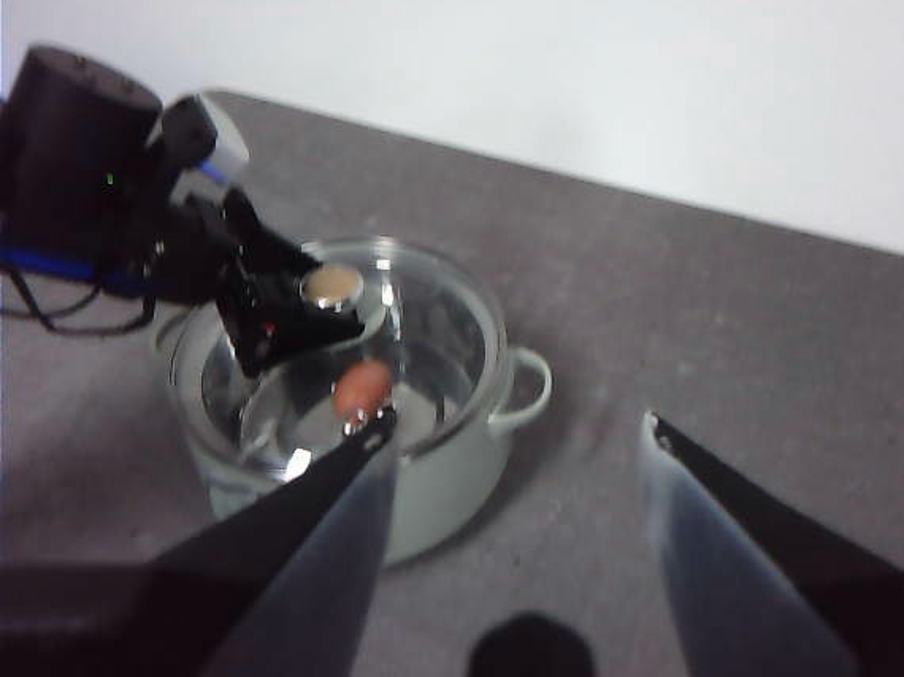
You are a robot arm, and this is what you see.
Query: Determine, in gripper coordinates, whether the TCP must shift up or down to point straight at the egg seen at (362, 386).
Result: down
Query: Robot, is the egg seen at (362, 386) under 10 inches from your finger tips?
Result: no
